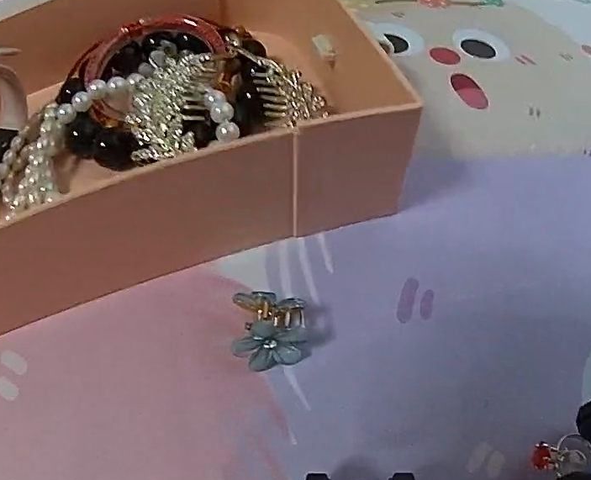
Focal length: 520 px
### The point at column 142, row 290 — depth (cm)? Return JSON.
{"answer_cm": 16.1}

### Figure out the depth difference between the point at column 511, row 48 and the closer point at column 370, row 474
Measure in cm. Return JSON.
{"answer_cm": 11.6}

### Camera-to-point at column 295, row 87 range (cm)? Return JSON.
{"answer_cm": 19.3}

